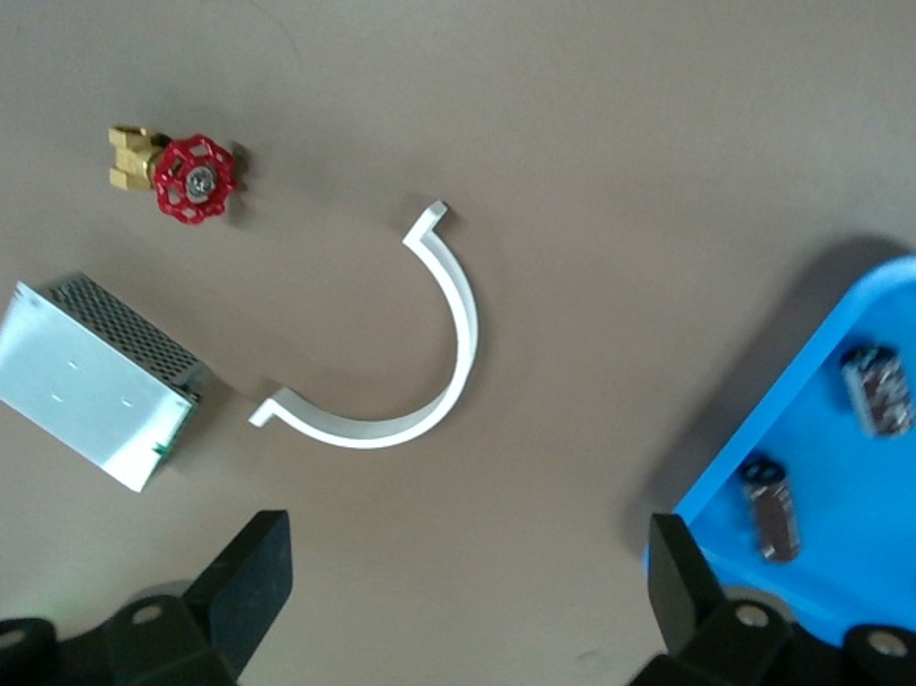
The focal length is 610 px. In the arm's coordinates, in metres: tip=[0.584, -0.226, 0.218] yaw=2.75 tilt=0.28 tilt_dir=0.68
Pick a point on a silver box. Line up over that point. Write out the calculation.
Silver box: at (88, 371)
Where the gripper would land: (539, 299)
Gap right in the image ≈ -0.295 m
Gap up in the image ≈ -0.047 m
Image right, in the arm's axes = (cos(yaw), sin(yaw)) = (cos(2.75), sin(2.75)) = (-0.924, 0.382)
Image up, in the arm's axes = (-sin(yaw), cos(yaw)) = (-0.382, -0.924)
Move = gap right · image right + gap up · image up = -0.295 · (-0.924, 0.382) + (-0.047) · (-0.382, -0.924) = (0.291, -0.069) m
New position = tip + move = (0.584, -0.226) + (0.291, -0.069) = (0.875, -0.295) m
Length of the move = √(0.291² + (-0.069)²) = 0.299 m
Already lined up (within 0.02 m)? 0.299 ≥ 0.02, so no
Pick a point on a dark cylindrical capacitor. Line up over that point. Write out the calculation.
Dark cylindrical capacitor: at (871, 368)
Where the gripper would land: (539, 299)
Gap right in the image ≈ 0.182 m
Gap up in the image ≈ -0.023 m
Image right, in the arm's axes = (cos(yaw), sin(yaw)) = (cos(2.75), sin(2.75)) = (-0.924, 0.382)
Image up, in the arm's axes = (-sin(yaw), cos(yaw)) = (-0.382, -0.924)
Move = gap right · image right + gap up · image up = 0.182 · (-0.924, 0.382) + (-0.023) · (-0.382, -0.924) = (-0.159, 0.091) m
New position = tip + move = (0.584, -0.226) + (-0.159, 0.091) = (0.425, -0.135) m
Length of the move = √((-0.159)² + 0.091²) = 0.183 m
Already lined up (within 0.02 m)? 0.183 ≥ 0.02, so no
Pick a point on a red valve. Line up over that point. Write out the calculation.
Red valve: at (194, 175)
Where the gripper would land: (539, 299)
Gap right in the image ≈ -0.192 m
Gap up in the image ≈ 0.080 m
Image right, in the arm's axes = (cos(yaw), sin(yaw)) = (cos(2.75), sin(2.75)) = (-0.924, 0.382)
Image up, in the arm's axes = (-sin(yaw), cos(yaw)) = (-0.382, -0.924)
Move = gap right · image right + gap up · image up = -0.192 · (-0.924, 0.382) + 0.080 · (-0.382, -0.924) = (0.147, -0.147) m
New position = tip + move = (0.584, -0.226) + (0.147, -0.147) = (0.731, -0.373) m
Length of the move = √(0.147² + (-0.147)²) = 0.208 m
Already lined up (within 0.02 m)? 0.208 ≥ 0.02, so no
